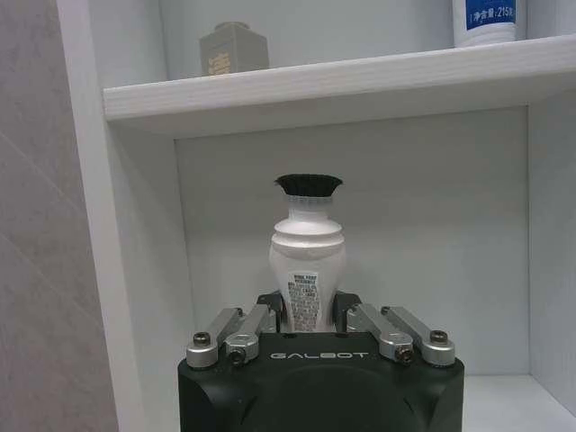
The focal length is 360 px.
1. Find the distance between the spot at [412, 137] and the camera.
26.5 cm
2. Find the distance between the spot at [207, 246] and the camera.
28.8 cm
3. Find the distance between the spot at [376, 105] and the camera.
21.1 cm
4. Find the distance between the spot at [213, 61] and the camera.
21.9 cm
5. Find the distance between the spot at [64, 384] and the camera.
32.6 cm
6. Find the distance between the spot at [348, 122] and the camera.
26.7 cm
